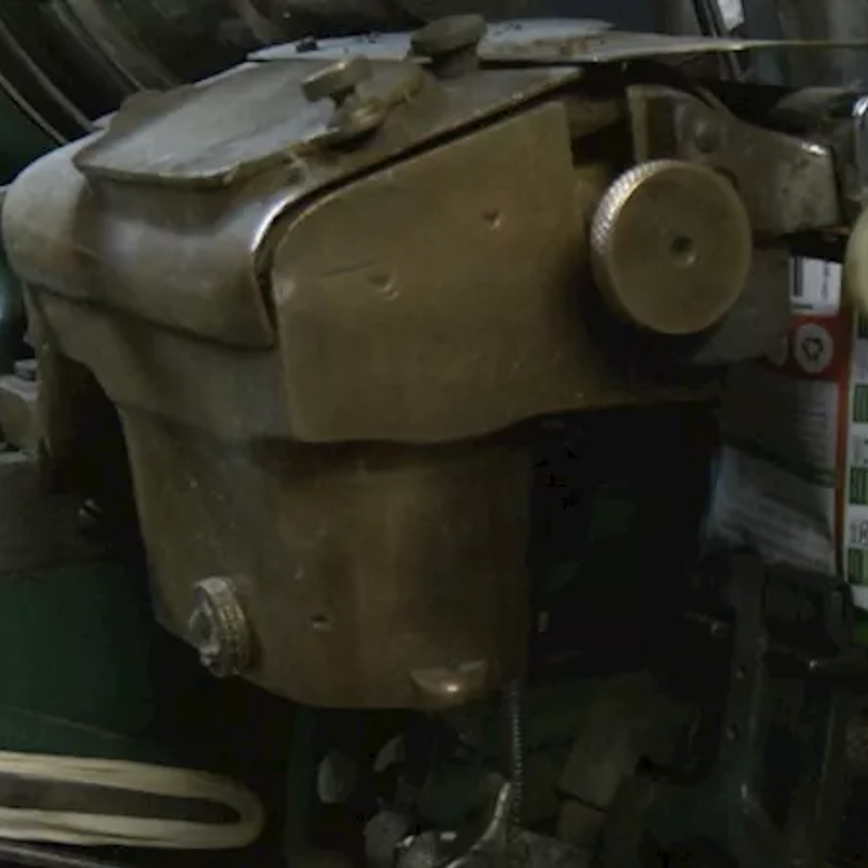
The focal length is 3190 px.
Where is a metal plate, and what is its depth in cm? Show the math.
Pixel: (287, 121)
Opposite edges: (74, 159), (570, 76)
Size in the image = sqrt((570 - 74)^2 + (159 - 76)^2) = 503 px
True size: about 13.8 cm
Depth = focal length * true size / size in the image = 3190 * 13.8 / 503 = 87.5 cm
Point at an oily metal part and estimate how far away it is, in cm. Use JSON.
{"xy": [16, 793], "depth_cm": 101.7}
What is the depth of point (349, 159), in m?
0.840
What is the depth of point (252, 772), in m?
1.088
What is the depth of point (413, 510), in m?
0.884
